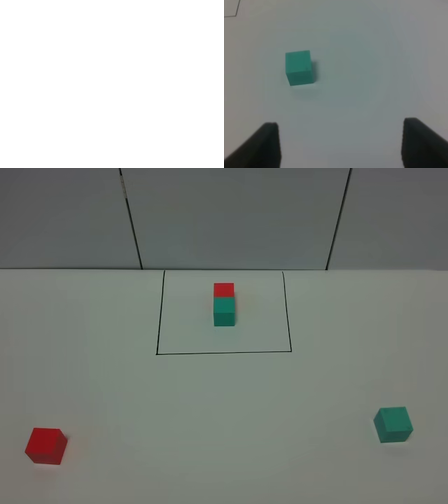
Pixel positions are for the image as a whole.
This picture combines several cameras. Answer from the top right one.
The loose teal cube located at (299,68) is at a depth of 0.32 meters.
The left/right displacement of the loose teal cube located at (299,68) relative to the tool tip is 0.05 meters left.
